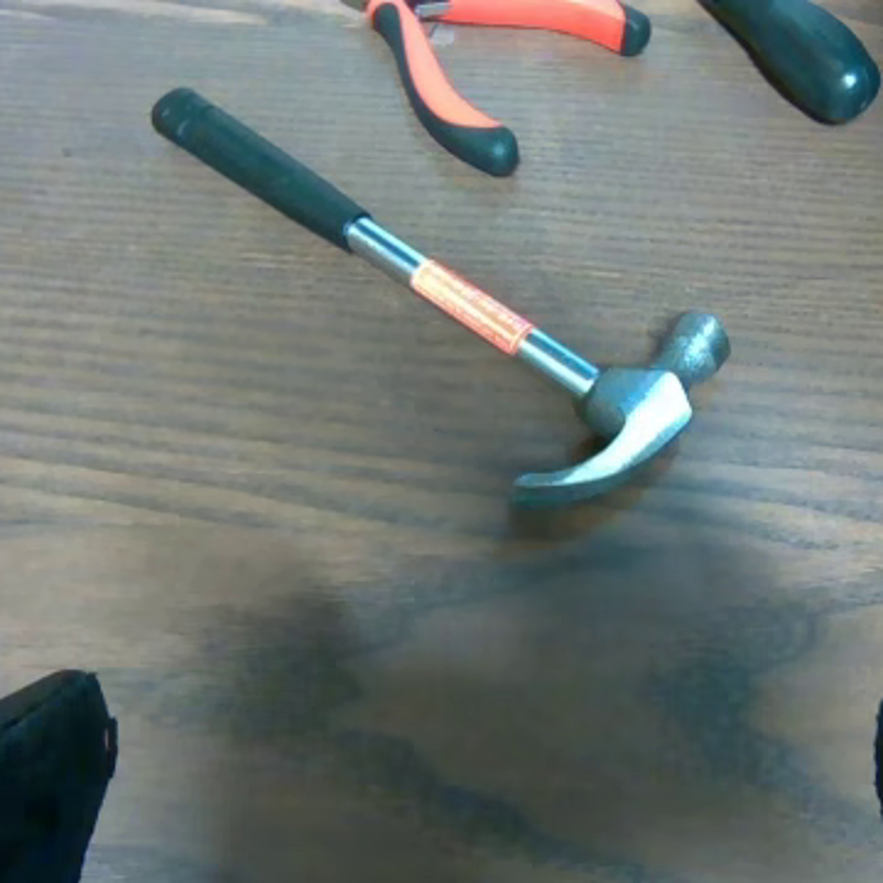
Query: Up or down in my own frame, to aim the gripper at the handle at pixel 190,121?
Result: Go up.
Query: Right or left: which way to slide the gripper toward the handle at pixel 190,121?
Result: Easy: left.
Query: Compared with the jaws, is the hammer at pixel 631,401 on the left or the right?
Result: Should be right.
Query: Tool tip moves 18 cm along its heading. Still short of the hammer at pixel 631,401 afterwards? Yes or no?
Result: No
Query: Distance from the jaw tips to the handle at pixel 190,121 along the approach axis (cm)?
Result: 18.2 cm more.
